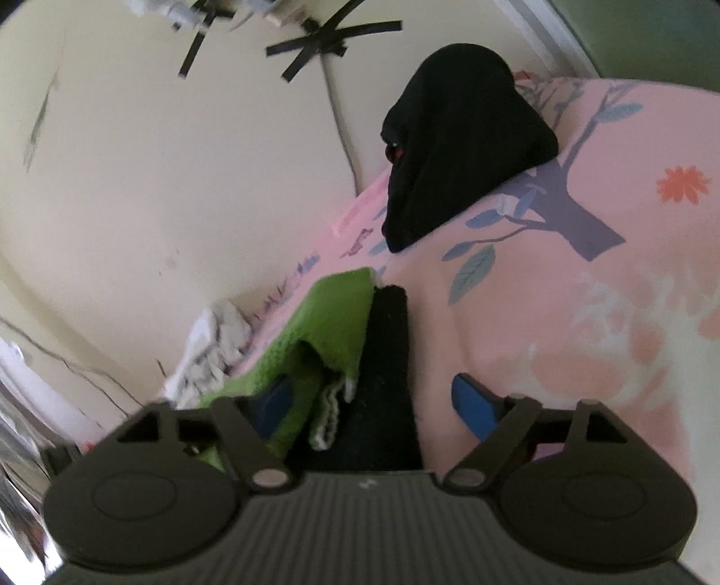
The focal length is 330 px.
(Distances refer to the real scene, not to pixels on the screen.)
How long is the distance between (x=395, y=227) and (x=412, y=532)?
0.923ft

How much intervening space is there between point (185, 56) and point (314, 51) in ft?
0.74

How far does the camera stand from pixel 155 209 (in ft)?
1.73

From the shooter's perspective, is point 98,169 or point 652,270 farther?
point 98,169

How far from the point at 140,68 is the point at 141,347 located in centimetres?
66.2

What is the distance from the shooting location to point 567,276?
0.465ft

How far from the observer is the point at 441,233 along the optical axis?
269mm

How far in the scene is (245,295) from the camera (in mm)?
637

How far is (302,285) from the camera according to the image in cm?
55.2

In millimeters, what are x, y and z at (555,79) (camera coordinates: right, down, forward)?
(233, -272, 303)

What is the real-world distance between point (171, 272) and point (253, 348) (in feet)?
0.90

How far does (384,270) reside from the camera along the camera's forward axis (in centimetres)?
31.3

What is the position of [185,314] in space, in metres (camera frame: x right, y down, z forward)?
(-0.412, 0.041, 0.657)

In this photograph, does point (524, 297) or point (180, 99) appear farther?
point (180, 99)

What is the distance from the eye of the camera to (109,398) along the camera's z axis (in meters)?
0.77

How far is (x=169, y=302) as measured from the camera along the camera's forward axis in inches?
25.20

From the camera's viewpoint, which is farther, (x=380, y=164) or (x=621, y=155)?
(x=380, y=164)
